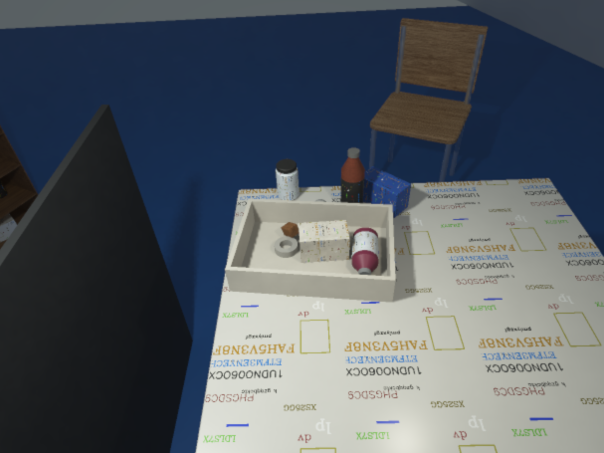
### Please tell me the depth of the bottle at pixel (365, 251) as seen from the camera.
Options: 13.3 inches | 41.7 inches | 73.8 inches | 23.6 inches
41.7 inches

### Give the depth of the box at pixel (323, 241) relative to the camera.
Options: 88.7 inches | 42.6 inches
42.6 inches

### Which of these is closer to the viewer: the spot at pixel (261, 211) or the spot at pixel (380, 409)?
Options: the spot at pixel (380, 409) | the spot at pixel (261, 211)
the spot at pixel (380, 409)

